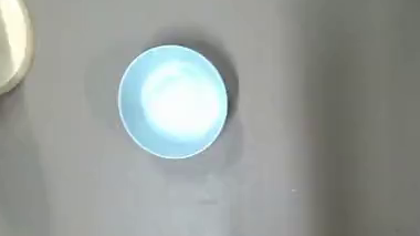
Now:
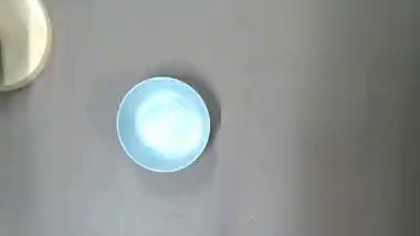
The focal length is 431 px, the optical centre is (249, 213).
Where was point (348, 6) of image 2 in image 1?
out of view
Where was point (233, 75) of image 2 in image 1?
[244, 28]
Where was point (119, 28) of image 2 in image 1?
out of view
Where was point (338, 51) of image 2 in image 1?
out of view
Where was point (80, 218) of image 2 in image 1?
[104, 222]
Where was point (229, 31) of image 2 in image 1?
out of view
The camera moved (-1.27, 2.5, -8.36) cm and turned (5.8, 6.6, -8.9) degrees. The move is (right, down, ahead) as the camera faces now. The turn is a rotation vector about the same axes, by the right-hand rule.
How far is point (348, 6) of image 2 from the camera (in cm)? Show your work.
Same point in image 1: out of view, so can't triangulate
Depth by eye ≈ 57.3 cm
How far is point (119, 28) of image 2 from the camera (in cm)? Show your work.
Same point in image 1: out of view, so can't triangulate
Depth by eye ≈ 57.4 cm
